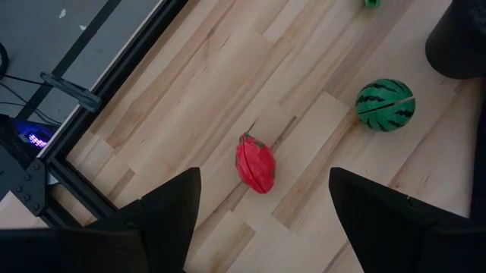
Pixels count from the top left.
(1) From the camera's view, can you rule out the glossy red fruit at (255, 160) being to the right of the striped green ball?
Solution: yes
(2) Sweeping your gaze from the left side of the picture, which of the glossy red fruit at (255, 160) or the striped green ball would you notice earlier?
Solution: the glossy red fruit
